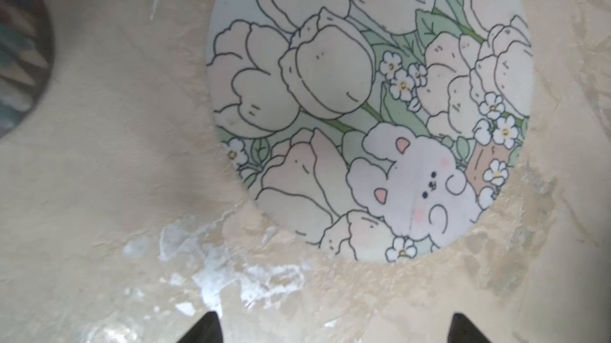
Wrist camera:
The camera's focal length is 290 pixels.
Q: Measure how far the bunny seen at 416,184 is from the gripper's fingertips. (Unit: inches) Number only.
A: 3.0
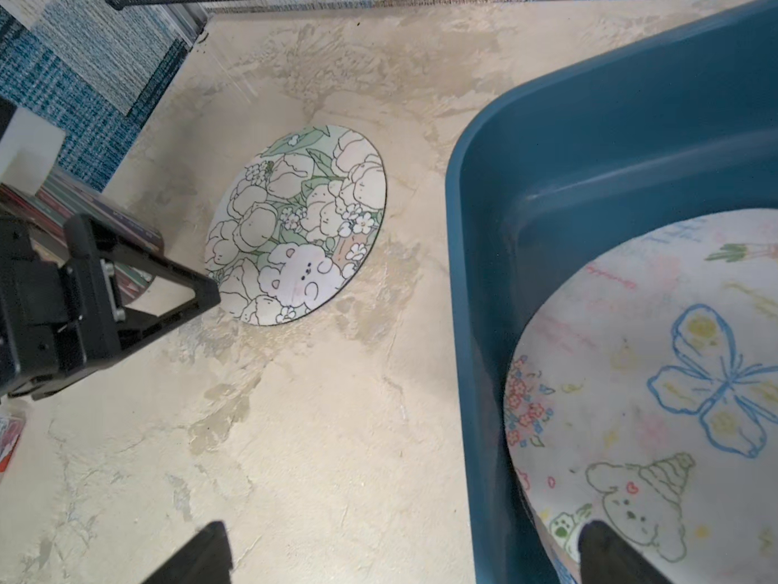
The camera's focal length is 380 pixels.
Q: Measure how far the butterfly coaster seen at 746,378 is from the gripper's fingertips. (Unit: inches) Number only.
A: 6.2
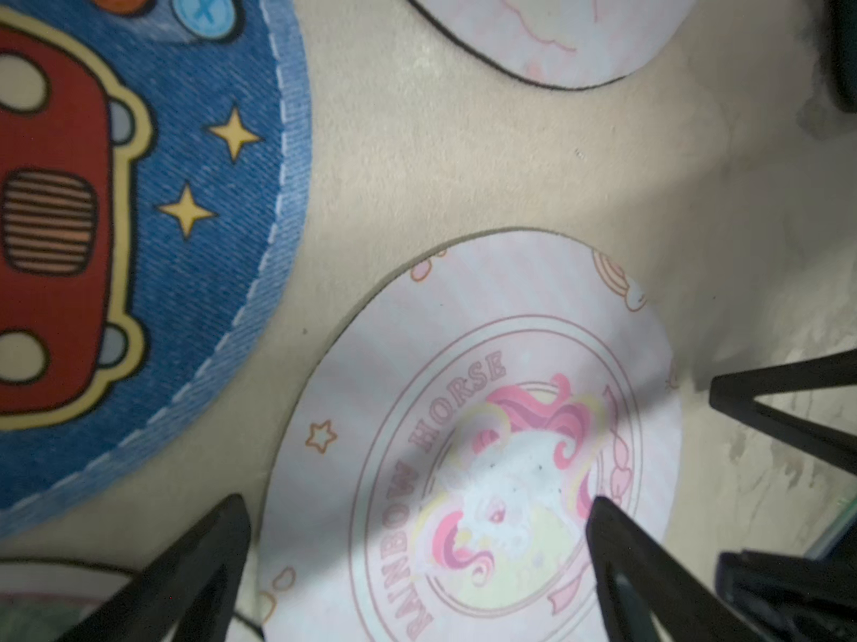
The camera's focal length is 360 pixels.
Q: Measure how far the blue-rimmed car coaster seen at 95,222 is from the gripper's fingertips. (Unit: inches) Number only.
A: 4.0
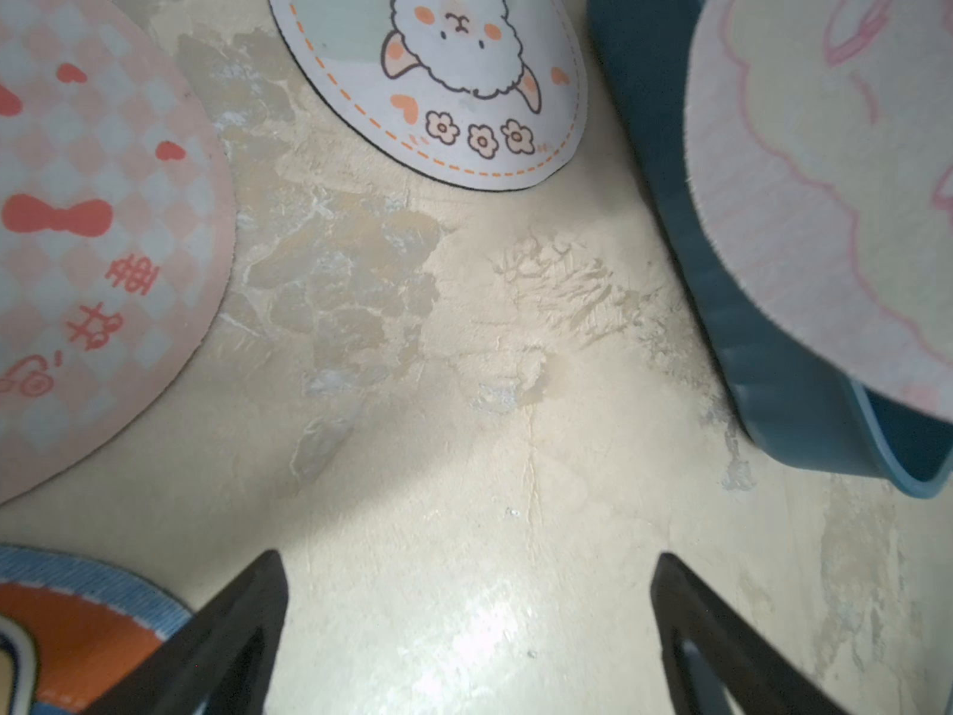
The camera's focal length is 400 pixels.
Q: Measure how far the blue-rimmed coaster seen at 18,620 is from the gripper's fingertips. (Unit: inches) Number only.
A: 4.7
